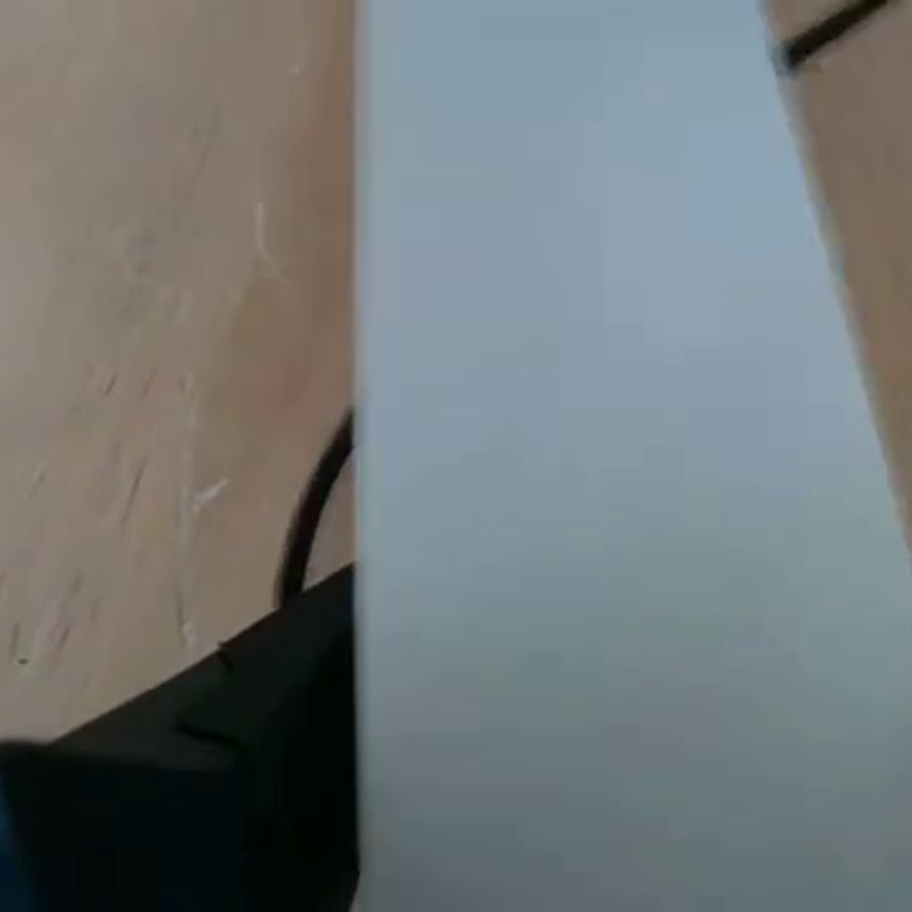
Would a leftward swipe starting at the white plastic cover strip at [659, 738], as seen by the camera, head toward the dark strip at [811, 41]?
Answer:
no
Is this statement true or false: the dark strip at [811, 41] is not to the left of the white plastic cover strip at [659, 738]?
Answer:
true
